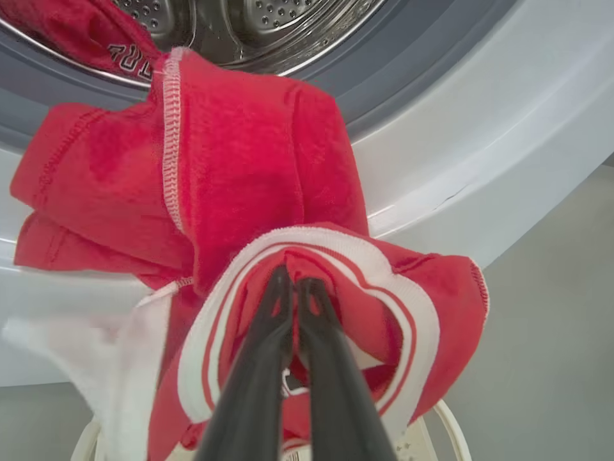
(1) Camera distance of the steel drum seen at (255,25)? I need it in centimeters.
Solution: 21.6 cm
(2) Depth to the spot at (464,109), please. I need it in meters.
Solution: 0.189 m
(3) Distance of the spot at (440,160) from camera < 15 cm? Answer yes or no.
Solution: No
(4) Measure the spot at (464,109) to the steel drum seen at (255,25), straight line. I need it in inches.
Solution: 5.9 in
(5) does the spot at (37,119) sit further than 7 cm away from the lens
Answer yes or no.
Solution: Yes
